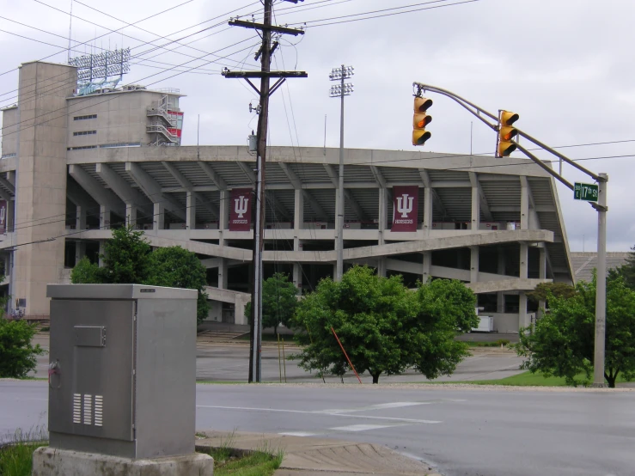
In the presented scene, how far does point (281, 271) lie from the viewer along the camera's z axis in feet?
257

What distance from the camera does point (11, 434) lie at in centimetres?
991

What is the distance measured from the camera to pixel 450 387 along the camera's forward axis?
18.6m

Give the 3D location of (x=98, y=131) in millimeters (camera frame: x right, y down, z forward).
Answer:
(-21611, -10551, 76750)

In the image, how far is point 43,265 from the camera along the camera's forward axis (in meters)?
76.8

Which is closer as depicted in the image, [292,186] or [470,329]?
[470,329]

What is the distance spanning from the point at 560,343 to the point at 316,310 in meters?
8.89

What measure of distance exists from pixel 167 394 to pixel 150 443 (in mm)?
392

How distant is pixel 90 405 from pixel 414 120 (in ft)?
40.7

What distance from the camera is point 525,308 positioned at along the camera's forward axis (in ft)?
210

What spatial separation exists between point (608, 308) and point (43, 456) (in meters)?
24.9

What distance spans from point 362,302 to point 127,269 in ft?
29.0

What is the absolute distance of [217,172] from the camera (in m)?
71.2

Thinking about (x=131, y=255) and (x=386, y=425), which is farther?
(x=131, y=255)

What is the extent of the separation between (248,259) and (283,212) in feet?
26.6

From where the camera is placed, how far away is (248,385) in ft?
69.5

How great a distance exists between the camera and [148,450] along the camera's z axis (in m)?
5.82

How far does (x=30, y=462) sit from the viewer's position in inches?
284

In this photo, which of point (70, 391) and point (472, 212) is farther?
point (472, 212)

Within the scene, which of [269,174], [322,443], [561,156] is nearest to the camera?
[322,443]

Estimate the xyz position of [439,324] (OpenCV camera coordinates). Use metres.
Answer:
(4.71, 3.34, 30.06)

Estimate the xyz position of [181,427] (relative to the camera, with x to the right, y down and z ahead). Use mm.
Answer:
(-1071, 1495, 6141)

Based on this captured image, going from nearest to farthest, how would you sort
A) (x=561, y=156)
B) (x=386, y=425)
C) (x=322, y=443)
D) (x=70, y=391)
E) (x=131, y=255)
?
(x=70, y=391)
(x=322, y=443)
(x=386, y=425)
(x=561, y=156)
(x=131, y=255)
